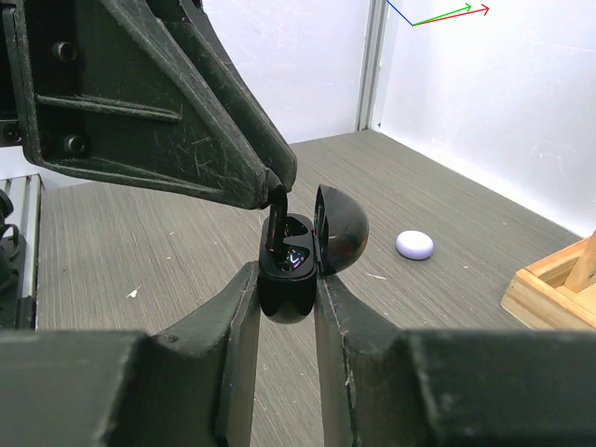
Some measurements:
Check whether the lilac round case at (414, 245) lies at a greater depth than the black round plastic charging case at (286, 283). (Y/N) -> Y.
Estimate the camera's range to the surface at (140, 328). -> Approximately 0.381 m.
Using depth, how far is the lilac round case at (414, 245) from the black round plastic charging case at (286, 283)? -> Approximately 0.395 m.
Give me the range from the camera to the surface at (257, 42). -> Approximately 0.717 m.
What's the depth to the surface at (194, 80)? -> Approximately 0.111 m.
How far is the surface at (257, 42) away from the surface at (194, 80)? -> Approximately 0.688 m.
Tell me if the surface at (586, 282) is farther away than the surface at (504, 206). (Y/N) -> N.
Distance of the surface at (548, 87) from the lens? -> Approximately 0.555 m.
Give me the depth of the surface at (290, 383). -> Approximately 0.335 m.
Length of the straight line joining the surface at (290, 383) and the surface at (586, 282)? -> Approximately 0.368 m.
